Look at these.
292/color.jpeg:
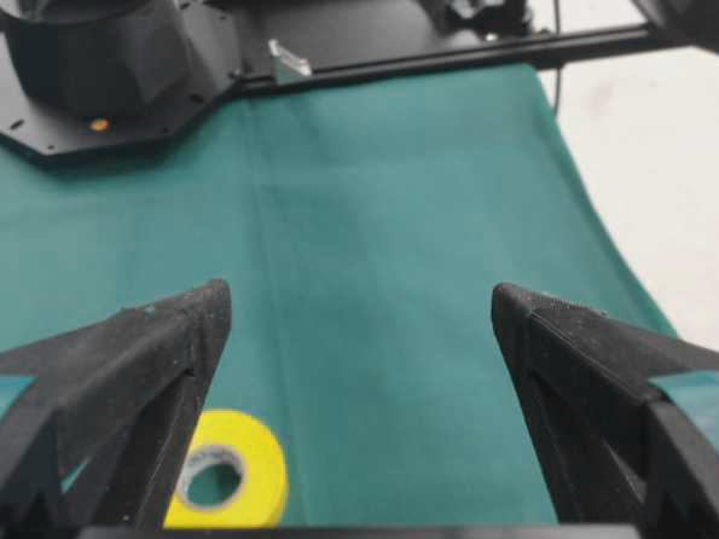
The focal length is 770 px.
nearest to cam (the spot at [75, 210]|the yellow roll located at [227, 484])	yellow roll located at [227, 484]
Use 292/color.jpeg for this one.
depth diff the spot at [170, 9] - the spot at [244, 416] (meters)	0.13
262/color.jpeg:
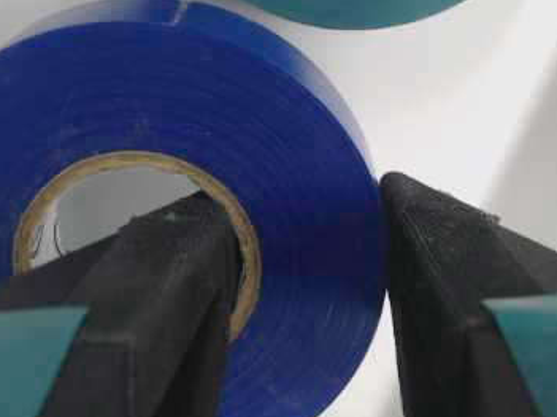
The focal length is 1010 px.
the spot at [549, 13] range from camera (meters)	0.18
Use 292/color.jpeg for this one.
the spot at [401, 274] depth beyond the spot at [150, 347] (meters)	0.39
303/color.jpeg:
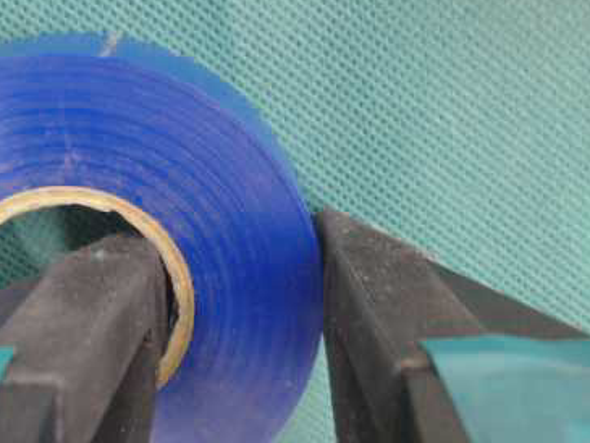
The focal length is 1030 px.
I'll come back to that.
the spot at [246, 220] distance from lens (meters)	0.14
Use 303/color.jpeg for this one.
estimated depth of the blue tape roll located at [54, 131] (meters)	0.13
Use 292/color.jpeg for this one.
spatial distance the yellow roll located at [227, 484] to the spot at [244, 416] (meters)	0.04
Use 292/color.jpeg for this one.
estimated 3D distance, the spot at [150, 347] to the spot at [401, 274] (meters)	0.39
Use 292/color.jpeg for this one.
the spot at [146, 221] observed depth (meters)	0.53
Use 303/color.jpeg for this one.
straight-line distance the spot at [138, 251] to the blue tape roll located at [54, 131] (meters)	0.02
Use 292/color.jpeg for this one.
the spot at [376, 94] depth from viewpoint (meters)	0.63
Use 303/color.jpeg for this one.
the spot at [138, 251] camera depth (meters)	0.13
